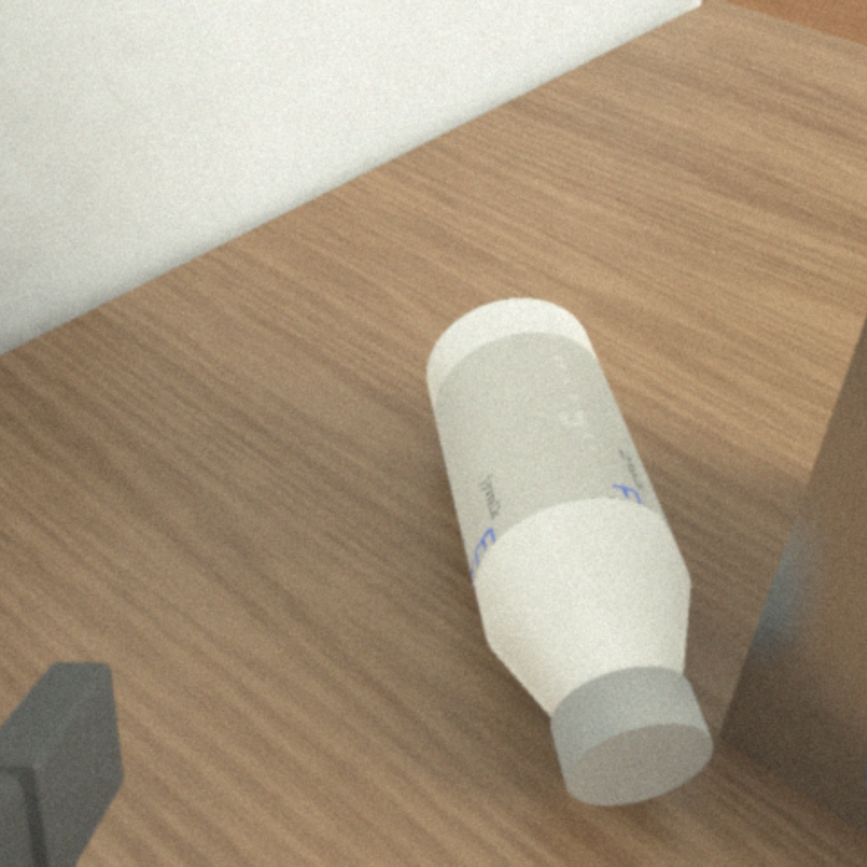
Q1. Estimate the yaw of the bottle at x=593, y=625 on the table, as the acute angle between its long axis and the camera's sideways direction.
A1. Approximately 81°

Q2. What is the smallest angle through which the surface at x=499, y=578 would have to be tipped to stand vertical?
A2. Approximately 29°

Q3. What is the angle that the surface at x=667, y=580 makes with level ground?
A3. Approximately 47°

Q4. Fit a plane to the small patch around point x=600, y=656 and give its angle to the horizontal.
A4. Approximately 30°

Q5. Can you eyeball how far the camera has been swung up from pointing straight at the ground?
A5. Approximately 47°

